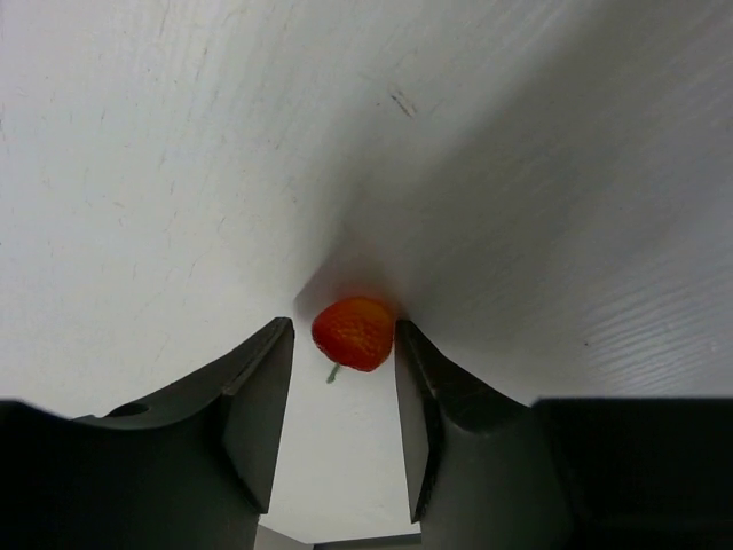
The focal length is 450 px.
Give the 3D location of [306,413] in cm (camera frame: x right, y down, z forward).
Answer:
(-2.5, 6.5, 21.7)

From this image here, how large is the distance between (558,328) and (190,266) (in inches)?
4.65

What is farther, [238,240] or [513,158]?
[238,240]

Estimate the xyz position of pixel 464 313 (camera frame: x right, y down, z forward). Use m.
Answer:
(0.032, 0.010, 0.135)

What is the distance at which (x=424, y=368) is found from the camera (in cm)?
9.9

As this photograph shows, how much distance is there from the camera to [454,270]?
123 mm

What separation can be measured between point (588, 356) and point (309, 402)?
12.2cm

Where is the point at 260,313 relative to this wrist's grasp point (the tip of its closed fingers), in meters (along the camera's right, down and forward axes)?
(-0.030, -0.004, 0.013)

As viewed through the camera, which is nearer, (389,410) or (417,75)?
(417,75)

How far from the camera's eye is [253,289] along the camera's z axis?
0.500 feet

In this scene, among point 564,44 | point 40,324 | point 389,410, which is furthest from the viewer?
point 40,324

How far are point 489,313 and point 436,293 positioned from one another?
0.017 metres

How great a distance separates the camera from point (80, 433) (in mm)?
43

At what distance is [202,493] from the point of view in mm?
69

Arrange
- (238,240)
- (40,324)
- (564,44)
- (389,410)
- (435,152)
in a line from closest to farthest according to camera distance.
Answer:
(564,44) < (435,152) < (238,240) < (389,410) < (40,324)

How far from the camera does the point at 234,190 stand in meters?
0.121

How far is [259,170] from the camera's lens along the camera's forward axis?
0.114 m

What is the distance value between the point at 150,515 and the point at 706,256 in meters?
0.119

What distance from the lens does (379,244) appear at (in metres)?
0.122

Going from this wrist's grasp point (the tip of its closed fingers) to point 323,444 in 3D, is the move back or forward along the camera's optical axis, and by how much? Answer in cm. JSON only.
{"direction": "forward", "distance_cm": 9.3}

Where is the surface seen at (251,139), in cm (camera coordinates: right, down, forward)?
(-2.5, -3.4, 10.7)

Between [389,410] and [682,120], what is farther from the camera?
[389,410]

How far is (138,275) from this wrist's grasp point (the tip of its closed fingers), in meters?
0.079

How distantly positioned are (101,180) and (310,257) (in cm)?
6.6

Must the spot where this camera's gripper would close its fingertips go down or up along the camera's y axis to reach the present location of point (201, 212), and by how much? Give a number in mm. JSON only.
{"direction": "up", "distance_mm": 36}

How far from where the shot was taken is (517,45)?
78 millimetres

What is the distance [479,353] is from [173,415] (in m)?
0.103
